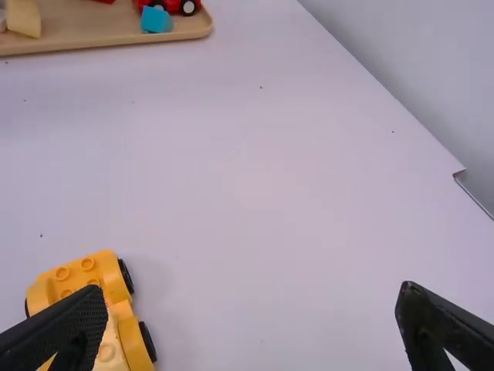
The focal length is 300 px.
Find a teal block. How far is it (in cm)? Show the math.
Location: (157, 20)
Opposite edges: (141, 20), (172, 18)
Size in pixels = √((172 - 141)² + (20 - 18)²) = 31 px
Physical size ≈ 4.2 cm
Distance from the camera = focal length · physical size / size in pixels = 300 · 4.2 / 31 = 40.6 cm
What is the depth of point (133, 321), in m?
0.190
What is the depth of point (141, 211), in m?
0.263
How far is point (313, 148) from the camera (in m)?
0.338
